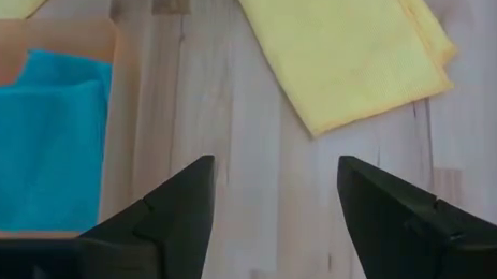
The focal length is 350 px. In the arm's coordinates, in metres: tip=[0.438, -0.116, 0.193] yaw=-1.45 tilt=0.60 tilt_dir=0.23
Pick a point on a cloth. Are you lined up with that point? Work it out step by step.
Cloth: pixel (26, 179)
Going straight down, the gripper lands at: (273, 181)
Offset right in the picture ≈ -0.218 m
Offset up in the picture ≈ 0.000 m
Picture right, in the arm's axes = (cos(yaw), sin(yaw)) = (cos(-1.45), sin(-1.45)) = (0.121, -0.993)
Picture up, in the arm's axes = (-sin(yaw), cos(yaw)) = (0.993, 0.121)
Move = offset right × picture right + offset up × picture up = -0.218 × (0.121, -0.993) + 0.000 × (0.993, 0.121) = (-0.026, 0.216) m
Goal = tip + move = (0.438, -0.116) + (-0.026, 0.216) = (0.412, 0.100) m
Distance to move = √((-0.026)² + 0.216²) = 0.218 m
Lined up (within 0.02 m)? 0.218 ≥ 0.02, so no
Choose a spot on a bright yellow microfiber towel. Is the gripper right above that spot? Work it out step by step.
Bright yellow microfiber towel: pixel (357, 47)
Going straight down, the gripper lands at: (273, 181)
Offset right in the picture ≈ 0.080 m
Offset up in the picture ≈ 0.120 m
Picture right, in the arm's axes = (cos(yaw), sin(yaw)) = (cos(-1.45), sin(-1.45)) = (0.121, -0.993)
Picture up, in the arm's axes = (-sin(yaw), cos(yaw)) = (0.993, 0.121)
Move = offset right × picture right + offset up × picture up = 0.080 × (0.121, -0.993) + 0.120 × (0.993, 0.121) = (0.129, -0.065) m
Goal = tip + move = (0.438, -0.116) + (0.129, -0.065) = (0.567, -0.181) m
Distance to move = √(0.129² + (-0.065)²) = 0.144 m
Lined up (within 0.02 m)? 0.144 ≥ 0.02, so no
